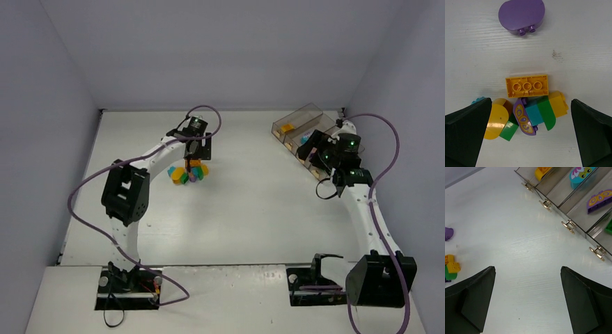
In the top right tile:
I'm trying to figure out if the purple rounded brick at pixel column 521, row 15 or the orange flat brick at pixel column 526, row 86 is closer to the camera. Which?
purple rounded brick
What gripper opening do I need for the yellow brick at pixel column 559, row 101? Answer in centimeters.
2.4
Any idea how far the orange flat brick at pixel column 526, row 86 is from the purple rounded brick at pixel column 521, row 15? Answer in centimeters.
9.9
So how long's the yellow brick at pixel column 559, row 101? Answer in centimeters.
4.0
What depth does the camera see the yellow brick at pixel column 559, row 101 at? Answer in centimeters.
20.4
